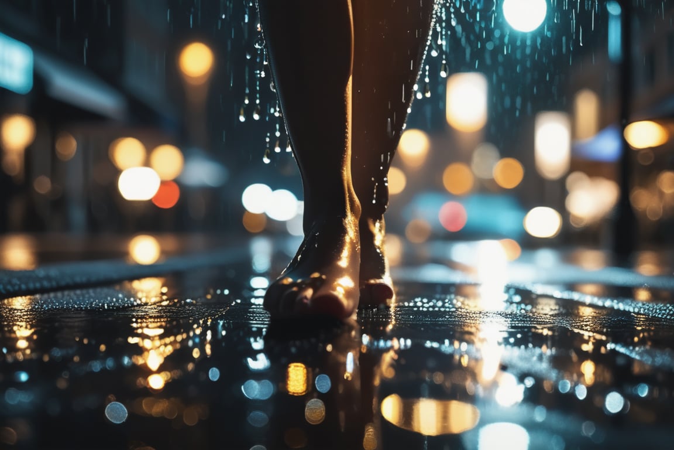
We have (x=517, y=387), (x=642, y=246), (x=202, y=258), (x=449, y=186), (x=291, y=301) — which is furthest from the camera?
(x=449, y=186)

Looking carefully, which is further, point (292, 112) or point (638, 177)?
point (638, 177)

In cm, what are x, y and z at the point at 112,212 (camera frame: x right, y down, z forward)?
(-758, -42, 2195)

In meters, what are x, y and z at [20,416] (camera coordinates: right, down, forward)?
(-0.33, 0.20, 0.69)

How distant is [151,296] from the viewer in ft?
6.33

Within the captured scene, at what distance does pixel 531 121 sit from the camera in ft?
130

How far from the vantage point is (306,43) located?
1.56m

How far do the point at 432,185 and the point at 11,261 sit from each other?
43.2 metres

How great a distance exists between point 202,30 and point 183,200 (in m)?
7.33

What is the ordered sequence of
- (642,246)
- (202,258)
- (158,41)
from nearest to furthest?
(202,258) < (642,246) < (158,41)

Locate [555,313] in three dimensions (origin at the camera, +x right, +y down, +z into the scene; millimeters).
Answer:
(543, 220, 1614)

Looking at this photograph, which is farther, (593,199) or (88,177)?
(593,199)

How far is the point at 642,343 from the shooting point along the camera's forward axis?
1.18 metres

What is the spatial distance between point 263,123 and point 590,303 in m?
1.75

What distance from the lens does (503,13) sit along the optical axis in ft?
18.3

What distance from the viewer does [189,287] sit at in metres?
2.28

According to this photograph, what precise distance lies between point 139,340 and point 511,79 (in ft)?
12.3

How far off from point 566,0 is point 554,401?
11.5 ft

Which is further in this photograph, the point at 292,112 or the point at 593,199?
the point at 593,199

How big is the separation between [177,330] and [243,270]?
2.17m

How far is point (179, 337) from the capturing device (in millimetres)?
1170

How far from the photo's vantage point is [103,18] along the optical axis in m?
15.6

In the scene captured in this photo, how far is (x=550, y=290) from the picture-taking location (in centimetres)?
236
